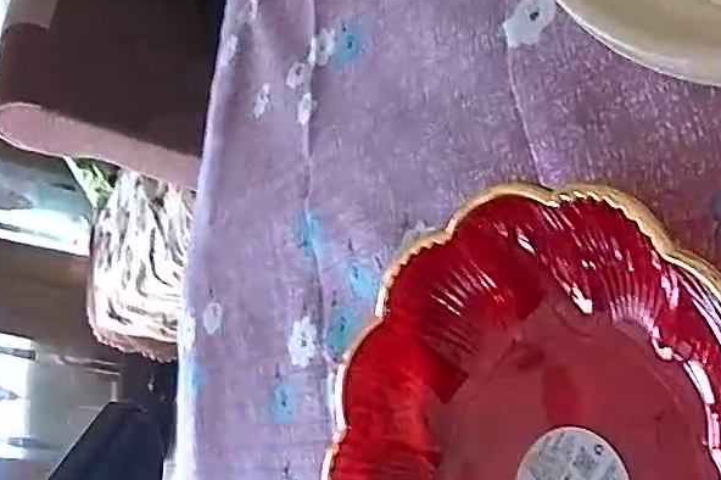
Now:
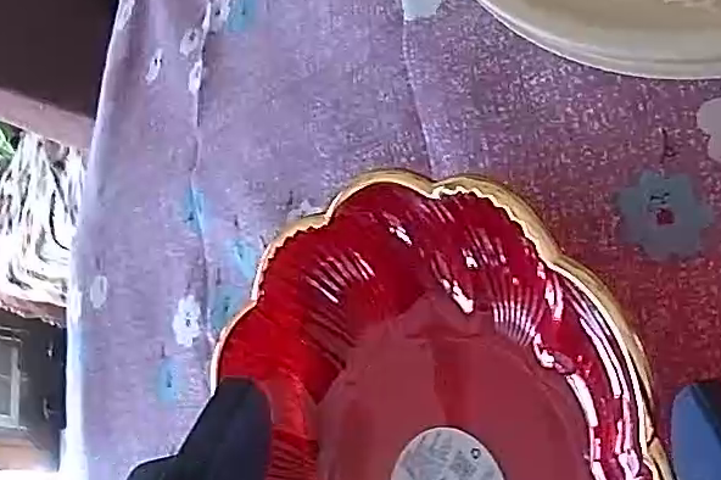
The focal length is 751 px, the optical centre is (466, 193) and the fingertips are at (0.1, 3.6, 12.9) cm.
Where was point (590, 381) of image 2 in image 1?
[708, 368]
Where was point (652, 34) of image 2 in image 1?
out of view
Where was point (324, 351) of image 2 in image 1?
[446, 362]
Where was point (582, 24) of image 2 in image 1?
[676, 42]
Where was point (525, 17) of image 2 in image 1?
[623, 38]
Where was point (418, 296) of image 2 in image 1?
[539, 301]
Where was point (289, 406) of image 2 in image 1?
[409, 417]
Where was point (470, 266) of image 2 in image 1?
[589, 268]
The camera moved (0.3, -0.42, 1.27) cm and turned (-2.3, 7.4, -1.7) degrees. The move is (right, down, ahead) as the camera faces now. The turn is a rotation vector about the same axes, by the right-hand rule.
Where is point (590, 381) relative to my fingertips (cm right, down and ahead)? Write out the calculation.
In image 1: (708, 368)
Lens distortion: too large to triangulate
Depth by eye ≈ 15.4 cm
Right of the camera ≈ 2.6 cm
Down from the camera ≈ 4.0 cm
From the fingertips = (right, down, depth) - fingertips = (2.6, 4.0, 15.4) - (0.1, 3.6, 12.9) = (2.5, 0.4, 2.5) cm
Between the fingers? no
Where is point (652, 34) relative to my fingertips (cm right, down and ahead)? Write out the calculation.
In image 1: out of view, so can't triangulate
Depth by eye ≈ 11.6 cm
Right of the camera = (x - centre x) * depth / focal length = (652 - 466) * 11.6 / 751 = 2.9 cm
Down from the camera = (y - centre y) * depth / focal length = (34 - 193) * 11.6 / 751 = -2.5 cm
From the fingertips = (right, down, depth) - fingertips = (2.9, -2.5, 11.6) - (0.1, 3.6, 12.9) = (2.8, -6.1, -1.3) cm
Between the fingers? no
